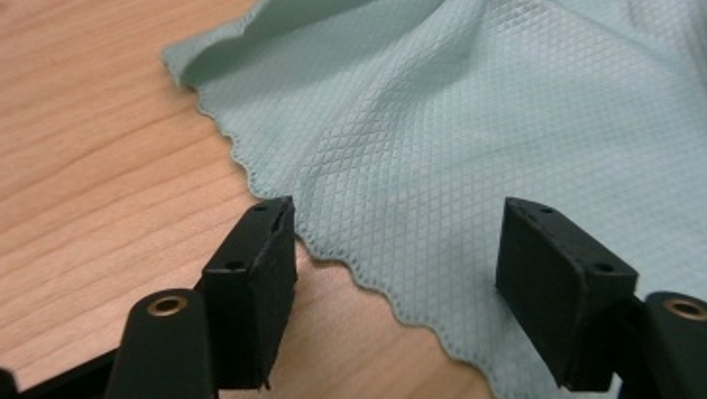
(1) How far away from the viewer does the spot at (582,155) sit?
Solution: 11.6 centimetres
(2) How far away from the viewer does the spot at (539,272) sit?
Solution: 7.8 centimetres
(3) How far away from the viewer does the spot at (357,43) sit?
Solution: 15.8 centimetres
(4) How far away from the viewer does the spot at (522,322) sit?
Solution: 8.4 centimetres
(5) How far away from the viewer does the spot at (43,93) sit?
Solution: 14.7 centimetres
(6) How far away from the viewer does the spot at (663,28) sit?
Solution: 15.8 centimetres
